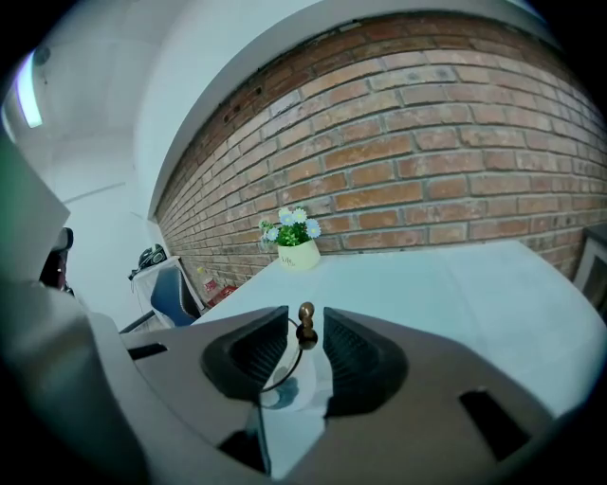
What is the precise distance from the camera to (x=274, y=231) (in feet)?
1.201

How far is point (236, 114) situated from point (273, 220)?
0.455 meters

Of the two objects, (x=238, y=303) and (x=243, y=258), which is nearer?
(x=238, y=303)

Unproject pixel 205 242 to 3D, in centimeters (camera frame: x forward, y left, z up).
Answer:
(86.4, 67.8, -1.4)

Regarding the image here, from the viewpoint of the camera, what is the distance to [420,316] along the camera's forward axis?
172 mm

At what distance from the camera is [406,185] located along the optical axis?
289mm

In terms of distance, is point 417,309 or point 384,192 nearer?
point 417,309

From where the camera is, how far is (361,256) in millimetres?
393

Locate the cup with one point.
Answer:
(282, 390)

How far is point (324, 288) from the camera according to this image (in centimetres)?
31.3

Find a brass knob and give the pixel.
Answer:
(306,320)

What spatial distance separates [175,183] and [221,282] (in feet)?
2.822

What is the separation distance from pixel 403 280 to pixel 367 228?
167 mm

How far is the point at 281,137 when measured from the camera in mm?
387

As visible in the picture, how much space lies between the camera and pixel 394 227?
338 mm

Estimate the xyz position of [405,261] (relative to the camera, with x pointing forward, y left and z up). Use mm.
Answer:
(306, -247, -54)

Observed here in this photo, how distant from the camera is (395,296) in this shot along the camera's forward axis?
229 mm

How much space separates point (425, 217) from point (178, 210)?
153.3cm

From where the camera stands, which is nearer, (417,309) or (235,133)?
(417,309)
